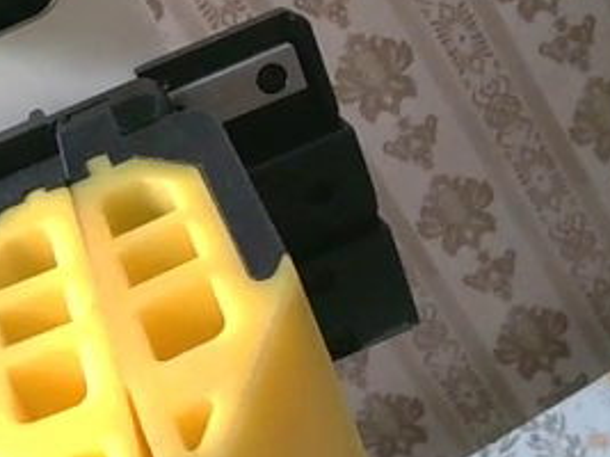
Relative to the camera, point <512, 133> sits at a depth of 0.739 meters.
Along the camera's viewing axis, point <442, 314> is 0.777 meters out.
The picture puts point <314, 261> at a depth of 0.176 meters.
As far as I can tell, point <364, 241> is 0.177 meters from the camera.
